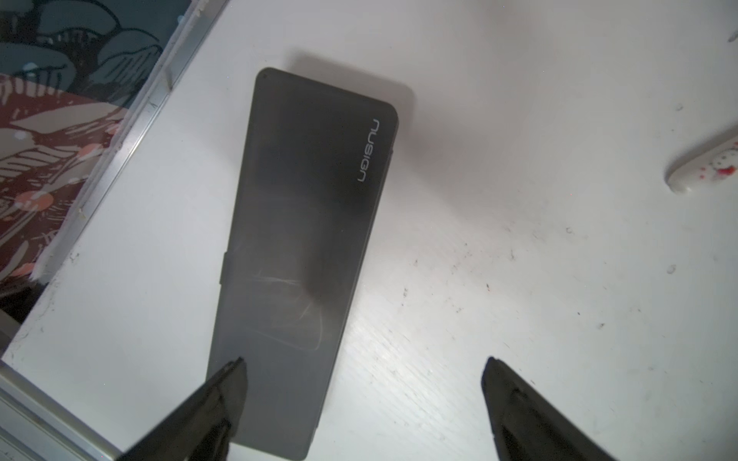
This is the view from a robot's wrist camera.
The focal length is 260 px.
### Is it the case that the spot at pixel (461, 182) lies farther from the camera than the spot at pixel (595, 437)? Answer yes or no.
No

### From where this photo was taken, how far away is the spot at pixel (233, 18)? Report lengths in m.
0.137 metres

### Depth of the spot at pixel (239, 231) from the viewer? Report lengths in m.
0.130 metres

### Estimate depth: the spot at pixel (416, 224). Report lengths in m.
0.151 metres

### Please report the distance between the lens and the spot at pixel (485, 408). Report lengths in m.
0.171 metres

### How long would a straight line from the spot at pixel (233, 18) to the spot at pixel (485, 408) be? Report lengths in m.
0.265 metres

